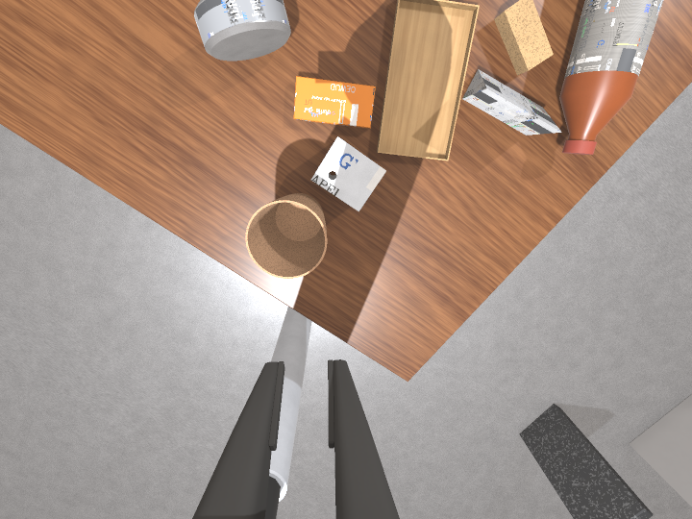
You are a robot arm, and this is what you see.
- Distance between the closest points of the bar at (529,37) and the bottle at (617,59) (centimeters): 2
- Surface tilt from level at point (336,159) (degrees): 0
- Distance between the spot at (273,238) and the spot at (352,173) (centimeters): 12
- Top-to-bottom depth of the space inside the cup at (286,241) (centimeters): 11
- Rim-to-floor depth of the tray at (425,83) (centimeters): 1
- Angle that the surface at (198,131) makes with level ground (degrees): 0
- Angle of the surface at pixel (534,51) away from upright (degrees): 90
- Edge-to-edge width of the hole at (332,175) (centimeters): 1
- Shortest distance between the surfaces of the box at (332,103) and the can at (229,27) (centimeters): 3
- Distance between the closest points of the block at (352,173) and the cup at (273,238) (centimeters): 2
